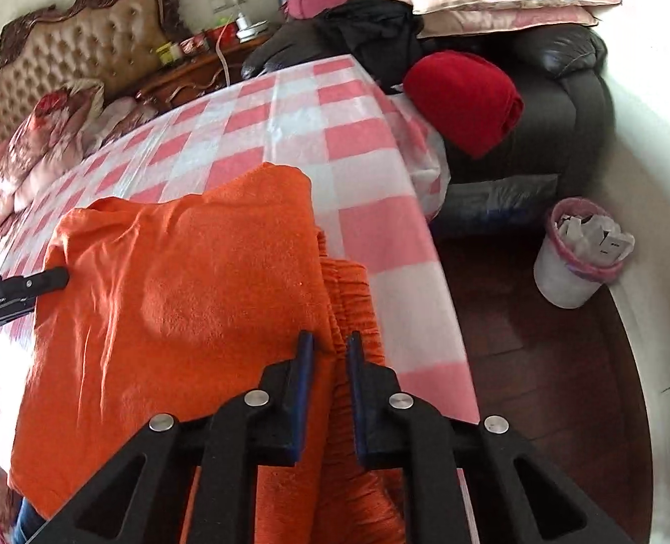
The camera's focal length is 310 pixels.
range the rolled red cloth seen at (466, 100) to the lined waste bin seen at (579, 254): 425 millimetres
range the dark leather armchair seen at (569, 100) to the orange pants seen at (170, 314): 793 millimetres
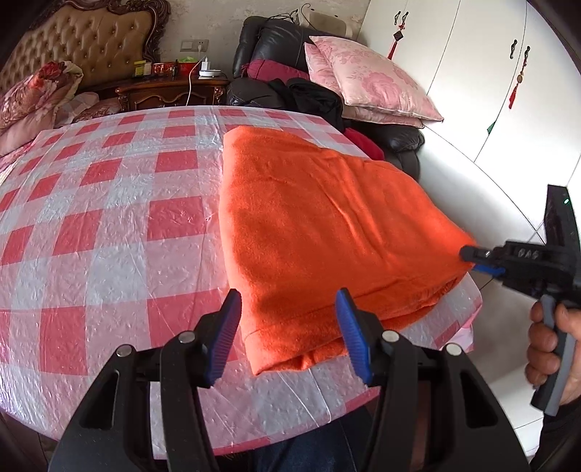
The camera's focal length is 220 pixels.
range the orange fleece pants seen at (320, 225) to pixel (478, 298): 264 millimetres
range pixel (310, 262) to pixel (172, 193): 163 millimetres
